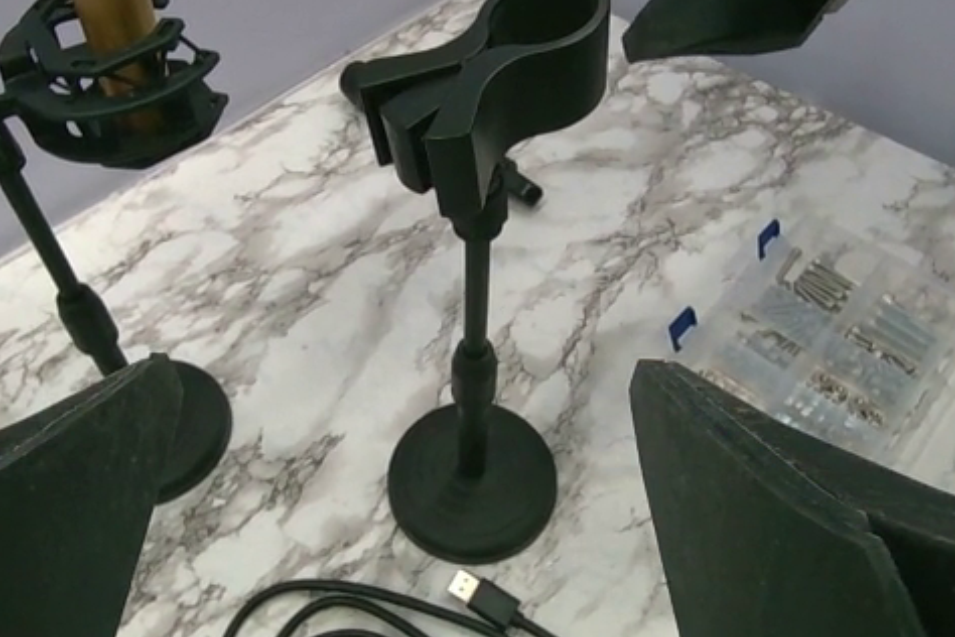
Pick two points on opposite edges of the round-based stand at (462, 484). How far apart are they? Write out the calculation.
True size ≈ 10.7 cm
Opposite edges: (387, 484), (555, 484)
Size in the image = 555 − 387 = 168 px
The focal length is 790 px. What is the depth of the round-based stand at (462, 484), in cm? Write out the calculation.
Distance from the camera = focal length × true size / size in the image = 790 × 10.7 / 168 = 50.3 cm
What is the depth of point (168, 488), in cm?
51.0
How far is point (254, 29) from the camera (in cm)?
74.0
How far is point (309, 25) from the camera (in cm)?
78.7
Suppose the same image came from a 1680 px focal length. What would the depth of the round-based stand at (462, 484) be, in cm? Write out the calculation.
Distance from the camera = focal length × true size / size in the image = 1680 × 10.7 / 168 = 107.0 cm
